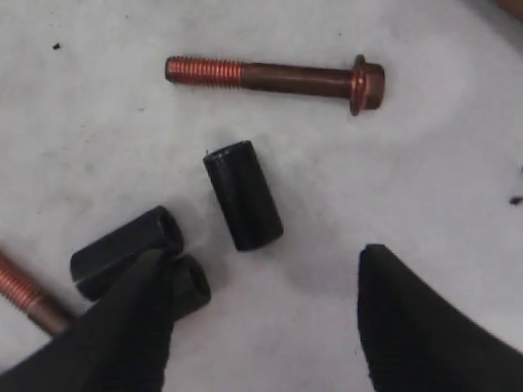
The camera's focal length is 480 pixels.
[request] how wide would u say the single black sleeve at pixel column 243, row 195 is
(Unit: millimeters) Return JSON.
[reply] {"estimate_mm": 17}
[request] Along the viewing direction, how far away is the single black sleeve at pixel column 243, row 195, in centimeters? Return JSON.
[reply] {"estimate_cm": 15.7}
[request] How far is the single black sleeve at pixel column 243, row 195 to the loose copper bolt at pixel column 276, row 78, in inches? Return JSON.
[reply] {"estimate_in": 1.6}
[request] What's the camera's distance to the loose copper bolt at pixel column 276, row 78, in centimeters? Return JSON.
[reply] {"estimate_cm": 15.9}
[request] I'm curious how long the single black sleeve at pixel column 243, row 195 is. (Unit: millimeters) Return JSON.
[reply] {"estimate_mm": 35}
